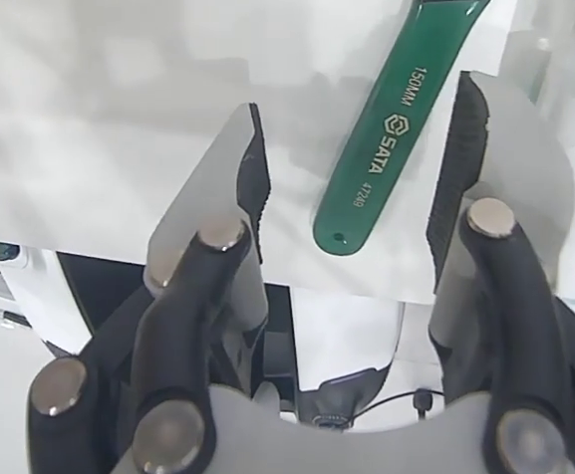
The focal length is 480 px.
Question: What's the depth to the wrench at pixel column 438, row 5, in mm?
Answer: 110mm

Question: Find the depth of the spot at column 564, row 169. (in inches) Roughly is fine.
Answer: 4in

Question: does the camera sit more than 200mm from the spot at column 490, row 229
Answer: Nope

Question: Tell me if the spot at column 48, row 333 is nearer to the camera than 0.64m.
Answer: Nope

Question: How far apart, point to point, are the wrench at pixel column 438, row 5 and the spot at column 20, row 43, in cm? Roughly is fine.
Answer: 13cm

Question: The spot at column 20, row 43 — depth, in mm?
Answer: 155mm

